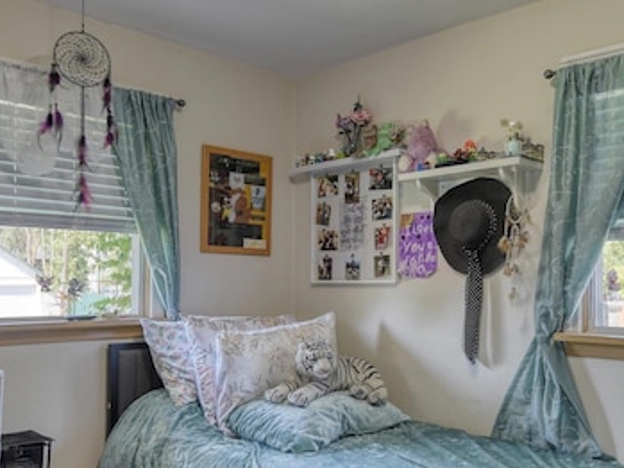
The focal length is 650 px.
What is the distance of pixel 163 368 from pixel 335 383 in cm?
82

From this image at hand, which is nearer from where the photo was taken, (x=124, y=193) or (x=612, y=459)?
(x=612, y=459)

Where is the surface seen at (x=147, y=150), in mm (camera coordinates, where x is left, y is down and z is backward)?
(804, -403, -3307)

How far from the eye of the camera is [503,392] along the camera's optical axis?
2805 millimetres

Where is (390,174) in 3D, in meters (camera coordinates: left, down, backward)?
(-0.41, -0.31, -3.39)

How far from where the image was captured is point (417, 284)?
324cm

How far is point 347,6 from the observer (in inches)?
118

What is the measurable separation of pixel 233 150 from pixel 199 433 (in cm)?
166

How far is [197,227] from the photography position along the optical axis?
3531 millimetres

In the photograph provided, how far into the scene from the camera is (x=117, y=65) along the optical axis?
3.30m

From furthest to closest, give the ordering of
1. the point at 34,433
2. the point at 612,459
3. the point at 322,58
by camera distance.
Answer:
the point at 322,58
the point at 34,433
the point at 612,459

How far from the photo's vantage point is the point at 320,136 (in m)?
3.84

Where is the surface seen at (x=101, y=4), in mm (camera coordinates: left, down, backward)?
(937, -1021, -3069)

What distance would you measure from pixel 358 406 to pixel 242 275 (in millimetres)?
1232

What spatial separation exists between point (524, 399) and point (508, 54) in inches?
60.5

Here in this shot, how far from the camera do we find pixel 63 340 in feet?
9.94

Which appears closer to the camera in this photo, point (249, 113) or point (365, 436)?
point (365, 436)

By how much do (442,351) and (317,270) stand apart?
980 millimetres

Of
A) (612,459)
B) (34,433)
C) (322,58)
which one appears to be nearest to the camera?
(612,459)

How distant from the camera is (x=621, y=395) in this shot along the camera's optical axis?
7.93 feet

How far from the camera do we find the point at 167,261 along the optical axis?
10.8 ft

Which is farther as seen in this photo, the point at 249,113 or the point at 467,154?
the point at 249,113

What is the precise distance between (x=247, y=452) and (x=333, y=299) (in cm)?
142
